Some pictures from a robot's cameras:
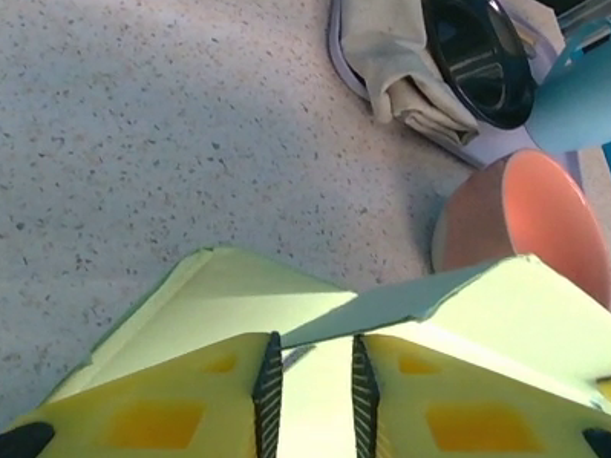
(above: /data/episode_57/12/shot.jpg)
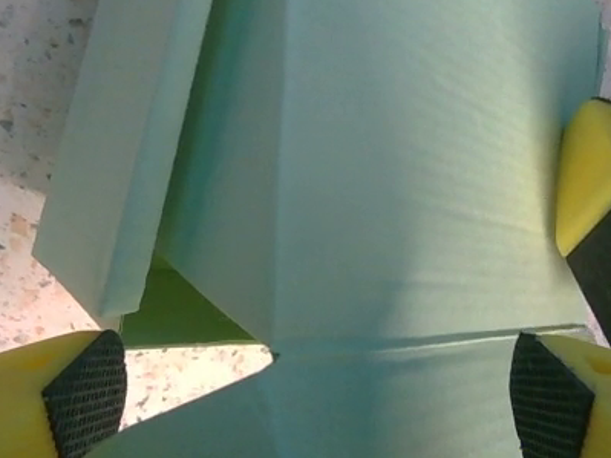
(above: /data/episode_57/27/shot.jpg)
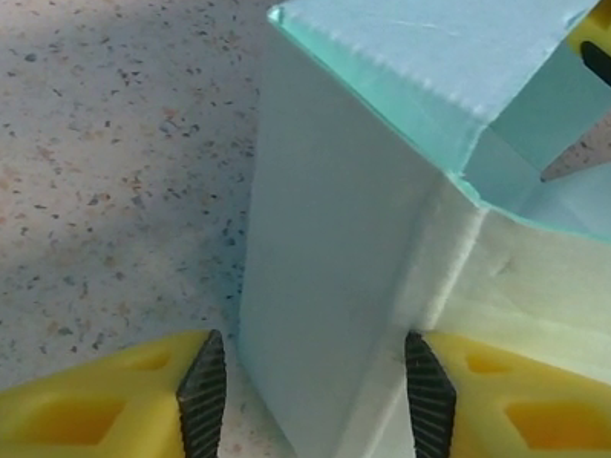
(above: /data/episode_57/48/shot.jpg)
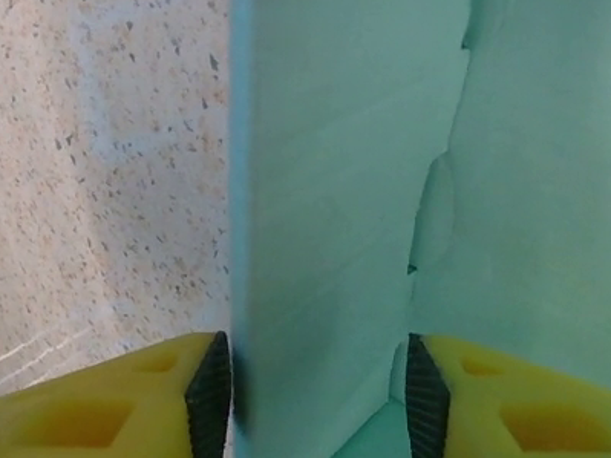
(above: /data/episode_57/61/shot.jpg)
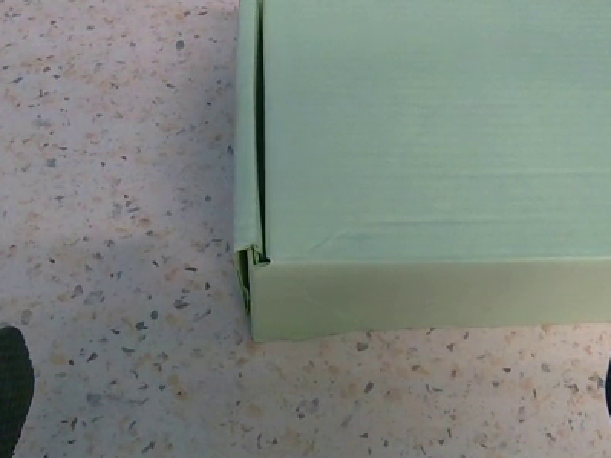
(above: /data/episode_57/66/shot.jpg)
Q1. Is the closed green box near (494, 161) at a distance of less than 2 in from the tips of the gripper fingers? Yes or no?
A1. No.

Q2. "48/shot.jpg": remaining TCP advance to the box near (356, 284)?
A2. Close to 0.4 in.

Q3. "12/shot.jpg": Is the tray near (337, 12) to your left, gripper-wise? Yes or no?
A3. No.

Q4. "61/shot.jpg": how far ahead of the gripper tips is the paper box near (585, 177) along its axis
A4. Approximately 0.3 in.

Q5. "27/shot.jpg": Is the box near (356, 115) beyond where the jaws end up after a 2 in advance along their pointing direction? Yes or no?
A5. No.

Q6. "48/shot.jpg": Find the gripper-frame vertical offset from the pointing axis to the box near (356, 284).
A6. Roughly 0.3 in up.

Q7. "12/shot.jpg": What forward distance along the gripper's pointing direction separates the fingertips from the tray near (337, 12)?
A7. It's 13.7 in.

